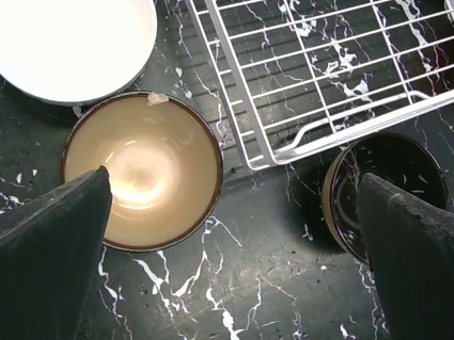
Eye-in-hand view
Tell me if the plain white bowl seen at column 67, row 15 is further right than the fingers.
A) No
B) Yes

A

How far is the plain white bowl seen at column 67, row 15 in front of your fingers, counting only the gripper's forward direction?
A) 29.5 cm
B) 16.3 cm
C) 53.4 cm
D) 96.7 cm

B

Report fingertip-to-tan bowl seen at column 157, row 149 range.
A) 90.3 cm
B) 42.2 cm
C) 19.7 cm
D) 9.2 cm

C

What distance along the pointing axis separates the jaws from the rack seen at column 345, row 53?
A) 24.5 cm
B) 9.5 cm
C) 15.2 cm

A

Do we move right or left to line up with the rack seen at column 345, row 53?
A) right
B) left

A

